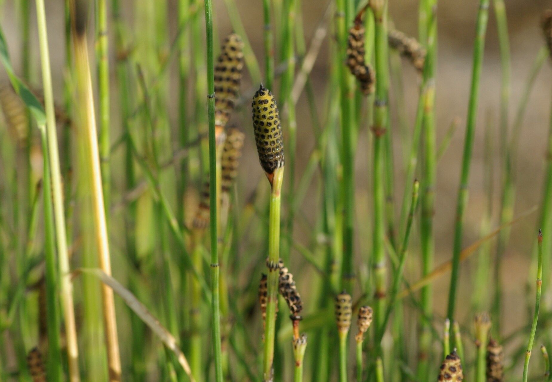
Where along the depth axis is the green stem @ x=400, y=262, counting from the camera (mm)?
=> About 239 mm
